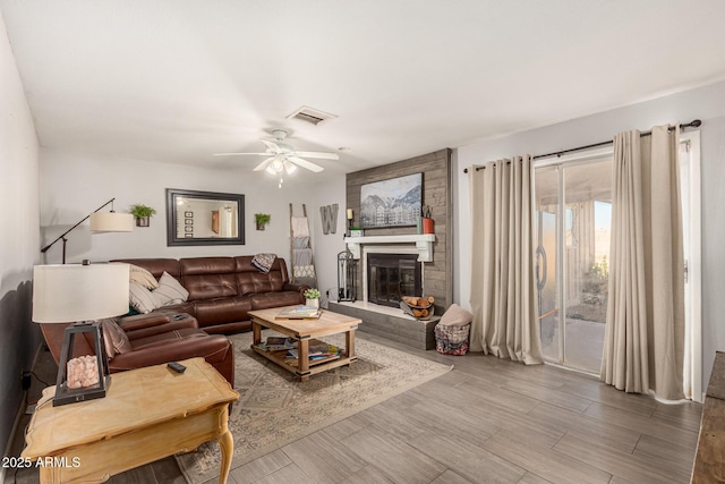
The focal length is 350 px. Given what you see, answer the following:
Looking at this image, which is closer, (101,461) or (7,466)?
(101,461)

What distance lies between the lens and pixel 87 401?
1.55 meters

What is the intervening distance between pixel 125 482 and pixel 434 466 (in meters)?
1.71

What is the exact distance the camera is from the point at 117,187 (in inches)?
193

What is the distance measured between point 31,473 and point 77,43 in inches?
97.3

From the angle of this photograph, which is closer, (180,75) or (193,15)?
(193,15)

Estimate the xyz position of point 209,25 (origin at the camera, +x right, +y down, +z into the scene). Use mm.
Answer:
(-847, -1194, 1935)

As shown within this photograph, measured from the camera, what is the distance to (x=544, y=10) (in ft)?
6.05

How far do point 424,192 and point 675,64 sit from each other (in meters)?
2.79

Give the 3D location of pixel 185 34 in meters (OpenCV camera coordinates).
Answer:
(-1.02, -1.19, 2.01)

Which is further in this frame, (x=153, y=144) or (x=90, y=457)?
(x=153, y=144)

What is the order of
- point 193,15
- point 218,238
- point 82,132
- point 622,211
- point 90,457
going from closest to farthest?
point 90,457, point 193,15, point 622,211, point 82,132, point 218,238

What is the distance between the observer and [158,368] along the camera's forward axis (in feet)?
6.42

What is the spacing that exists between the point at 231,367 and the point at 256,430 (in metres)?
0.48

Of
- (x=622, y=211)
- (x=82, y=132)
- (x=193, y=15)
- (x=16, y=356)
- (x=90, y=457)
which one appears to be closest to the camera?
(x=90, y=457)

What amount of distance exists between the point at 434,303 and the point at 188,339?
120 inches

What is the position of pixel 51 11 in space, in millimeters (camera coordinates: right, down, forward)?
(-1605, -1187, 1809)

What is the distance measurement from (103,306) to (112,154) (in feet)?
13.6

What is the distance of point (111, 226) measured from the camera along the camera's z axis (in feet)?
13.3

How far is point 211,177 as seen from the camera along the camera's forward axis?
5703 mm

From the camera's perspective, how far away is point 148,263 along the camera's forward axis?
4.78 metres

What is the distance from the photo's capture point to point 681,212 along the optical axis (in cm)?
277

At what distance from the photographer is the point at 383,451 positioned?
217cm
